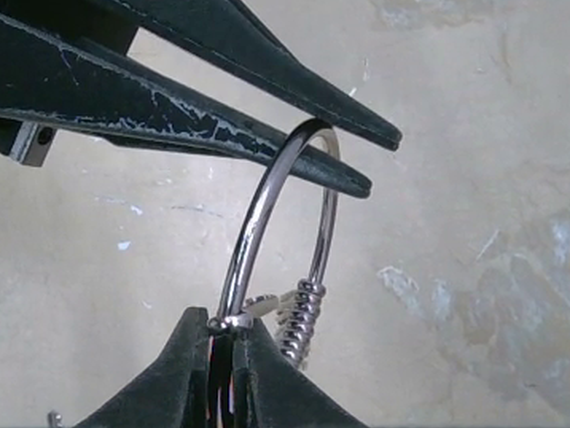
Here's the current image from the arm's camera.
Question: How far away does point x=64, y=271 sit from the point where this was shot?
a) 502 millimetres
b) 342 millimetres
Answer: b)

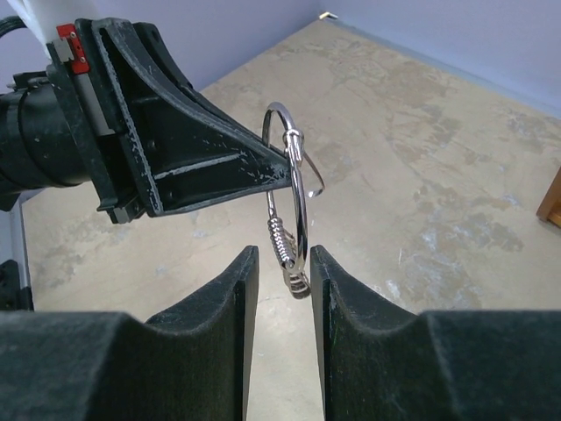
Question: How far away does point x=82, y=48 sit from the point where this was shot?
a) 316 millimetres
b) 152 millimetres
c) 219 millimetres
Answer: b)

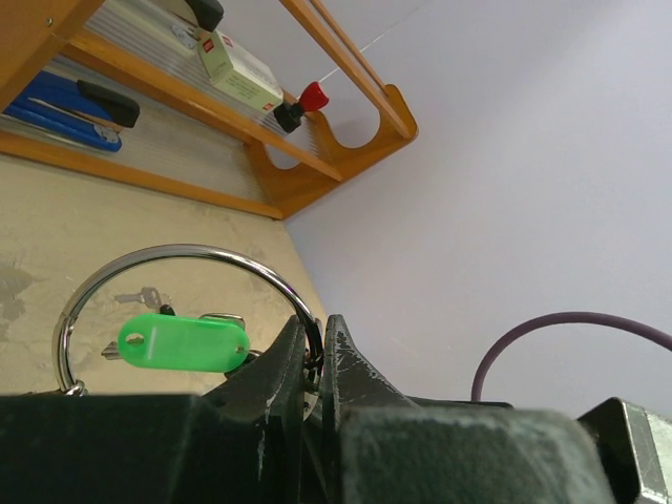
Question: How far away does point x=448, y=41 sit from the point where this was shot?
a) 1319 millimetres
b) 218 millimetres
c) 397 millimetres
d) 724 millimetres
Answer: d)

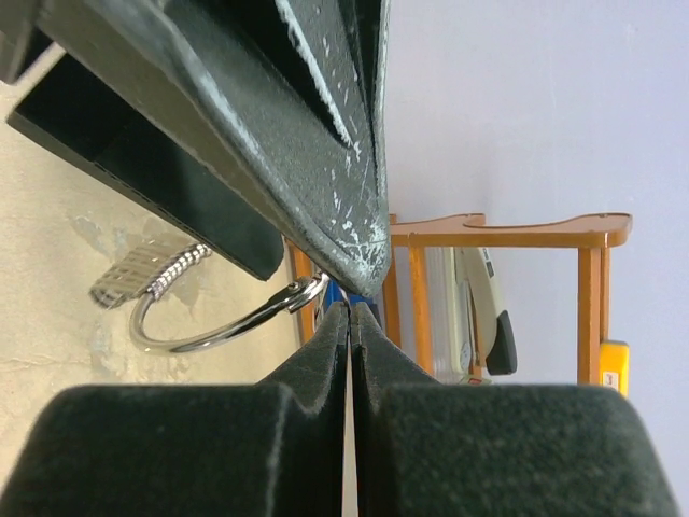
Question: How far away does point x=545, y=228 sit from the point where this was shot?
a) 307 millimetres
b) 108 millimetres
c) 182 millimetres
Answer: a)

